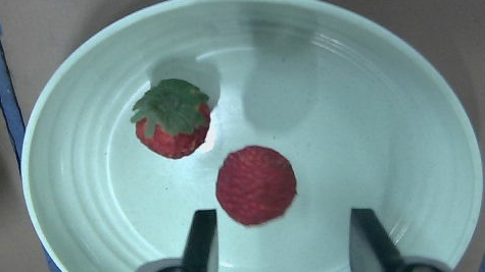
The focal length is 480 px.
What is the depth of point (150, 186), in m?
0.23
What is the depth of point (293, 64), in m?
0.19
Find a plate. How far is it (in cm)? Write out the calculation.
Position in the image: (307, 80)
Edges: (54, 73), (458, 259)
Span in the image = √((458 − 54)² + (259 − 73)²) = 445 px
Actual span ≈ 19.0 cm
Distance = focal length × actual span / span in the image = 480 × 19.0 / 445 = 20.5 cm
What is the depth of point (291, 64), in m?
0.19
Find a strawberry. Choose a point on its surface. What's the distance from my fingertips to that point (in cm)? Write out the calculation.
Where the fingertips would meet: pixel (285, 233), depth ≈ 15.9 cm
Strawberry: pixel (255, 184), depth ≈ 18.9 cm
Ahead = object depth − fingertip depth = 18.9 − 15.9 = 3.0 cm
Right of the fingertips ≈ -1.0 cm
Down from the fingertips ≈ -1.2 cm
Straight-line distance = √(ahead² + right² + down²) = √(3.0² + (-1.0)² + (-1.2)²) = 3.4 cm
